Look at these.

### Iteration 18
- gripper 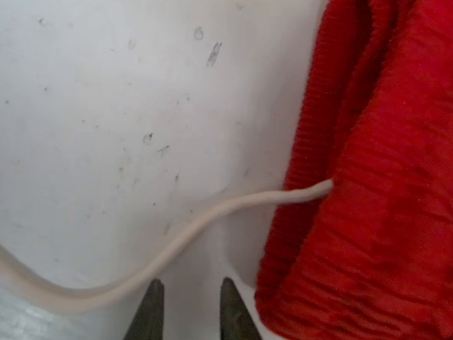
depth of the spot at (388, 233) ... 0.087 m
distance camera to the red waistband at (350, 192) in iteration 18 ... 0.087 m
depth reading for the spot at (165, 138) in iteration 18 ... 0.108 m

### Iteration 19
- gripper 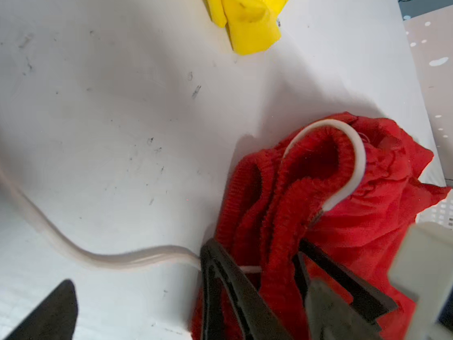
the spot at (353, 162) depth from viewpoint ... 0.183 m
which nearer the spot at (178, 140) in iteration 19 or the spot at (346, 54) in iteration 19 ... The spot at (178, 140) in iteration 19
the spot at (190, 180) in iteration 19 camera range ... 0.181 m
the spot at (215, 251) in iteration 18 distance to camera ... 0.113 m
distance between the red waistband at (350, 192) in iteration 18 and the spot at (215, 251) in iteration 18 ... 0.054 m
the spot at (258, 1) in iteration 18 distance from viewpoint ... 0.120 m
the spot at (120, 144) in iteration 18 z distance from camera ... 0.103 m
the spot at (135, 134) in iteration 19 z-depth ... 0.149 m
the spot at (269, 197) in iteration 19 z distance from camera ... 0.200 m
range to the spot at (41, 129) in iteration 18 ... 0.096 m
